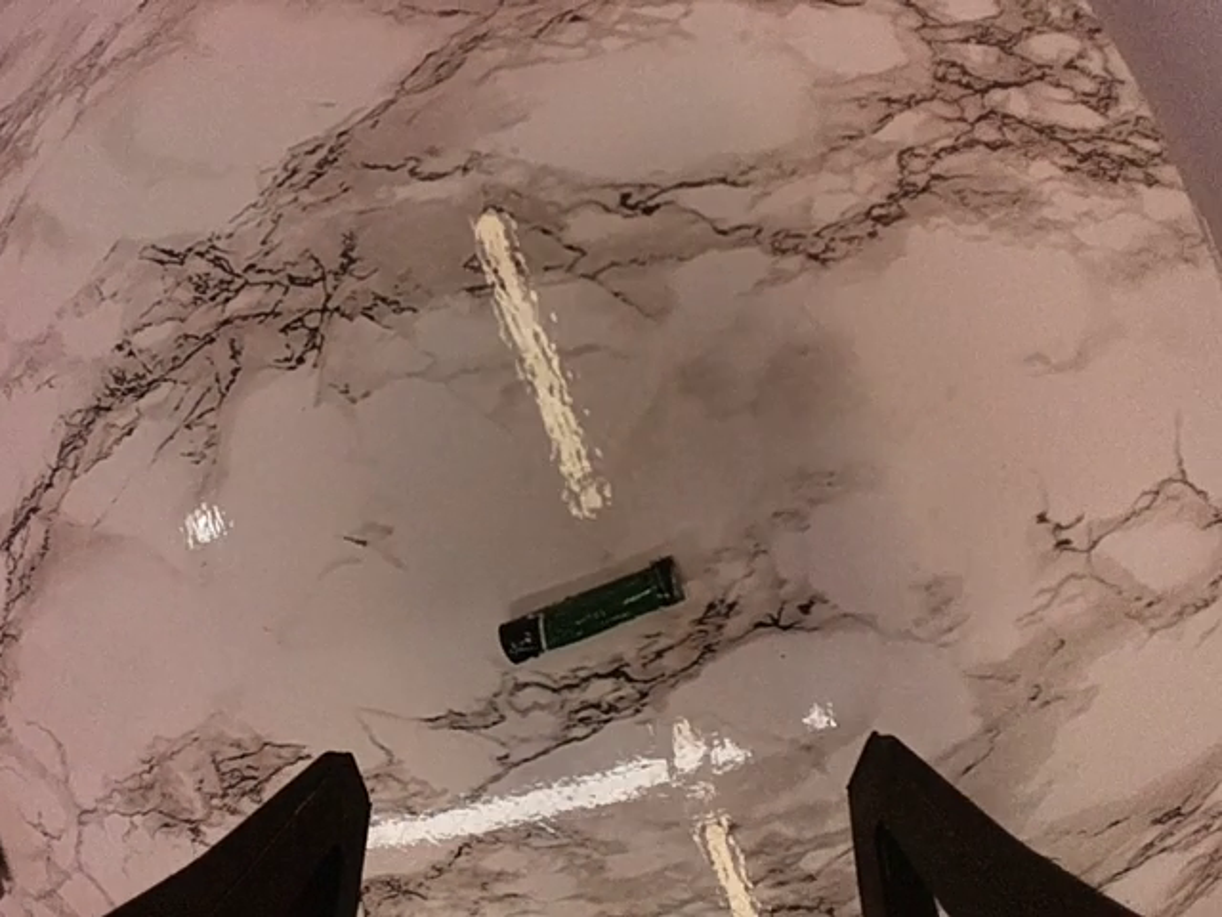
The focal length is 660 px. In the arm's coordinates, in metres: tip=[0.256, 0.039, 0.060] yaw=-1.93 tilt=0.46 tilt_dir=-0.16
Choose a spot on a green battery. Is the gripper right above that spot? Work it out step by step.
Green battery: at (646, 591)
Going straight down, the gripper lands at: (629, 669)
Gap right in the image ≈ 0.004 m
Gap up in the image ≈ 0.021 m
Image right, in the arm's axes = (cos(yaw), sin(yaw)) = (cos(-1.93), sin(-1.93)) = (-0.352, -0.936)
Image up, in the arm's axes = (-sin(yaw), cos(yaw)) = (0.936, -0.352)
Move = gap right * image right + gap up * image up = 0.004 * (-0.352, -0.936) + 0.021 * (0.936, -0.352) = (0.018, -0.011) m
Goal = tip + move = (0.256, 0.039) + (0.018, -0.011) = (0.274, 0.028) m
Distance to move = sqrt(0.018^2 + (-0.011)^2) = 0.021 m
Lined up (within 0.02 m)? 0.021 >= 0.02, so no
